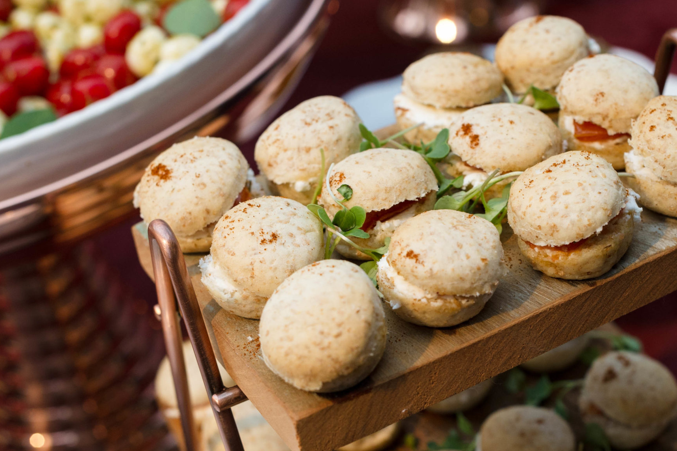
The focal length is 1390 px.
For my lab report, what is the width of the mini sandwich near (323, 327)? Round it. Answer in a sentence.
The real-world width of the mini sandwich near (323, 327) is close to 0.05 m.

Work out how far the paprika-dusted biscuit top near (192, 187) is from the camera's viewpoint. Round it. Answer in a sentence.
The camera's distance to the paprika-dusted biscuit top near (192, 187) comes out to 0.56 m.

Give the 3D distance separating the mini sandwich near (323, 327) and the paprika-dusted biscuit top near (192, 187). Round it. Answer in a sentence.
Measured in 3D, the distance from the mini sandwich near (323, 327) to the paprika-dusted biscuit top near (192, 187) is 0.11 m.

